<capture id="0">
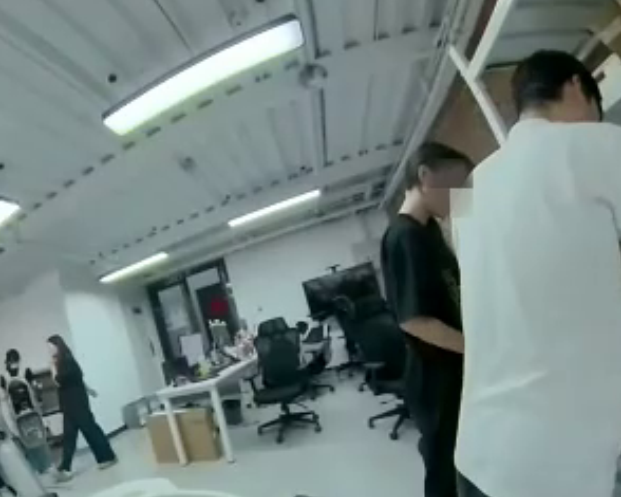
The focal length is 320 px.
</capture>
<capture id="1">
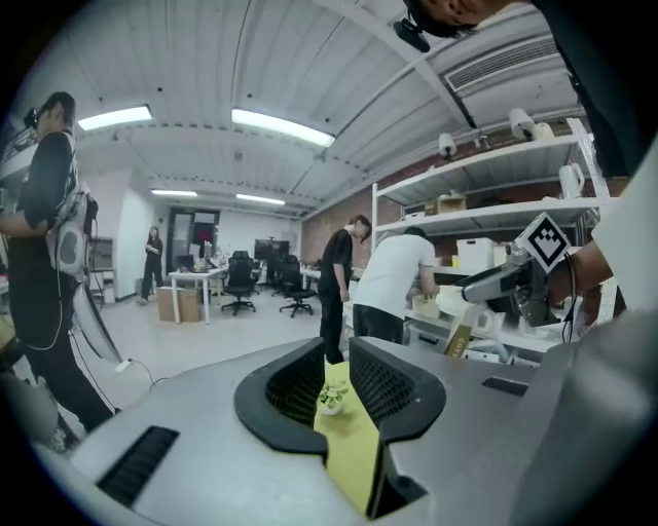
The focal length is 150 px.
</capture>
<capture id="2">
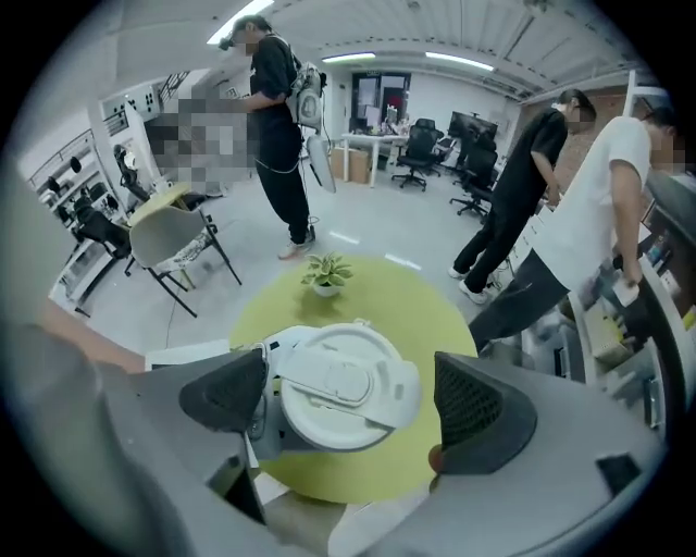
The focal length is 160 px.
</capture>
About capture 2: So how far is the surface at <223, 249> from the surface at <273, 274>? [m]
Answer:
approx. 0.72 metres
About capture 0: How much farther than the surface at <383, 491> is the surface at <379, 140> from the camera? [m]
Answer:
approx. 2.64 metres
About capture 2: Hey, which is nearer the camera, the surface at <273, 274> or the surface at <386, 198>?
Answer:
the surface at <273, 274>
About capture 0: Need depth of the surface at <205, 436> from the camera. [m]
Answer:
approx. 2.37 metres
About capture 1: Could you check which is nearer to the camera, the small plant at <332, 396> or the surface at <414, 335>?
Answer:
the small plant at <332, 396>
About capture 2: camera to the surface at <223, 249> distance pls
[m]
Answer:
approx. 1.41 metres
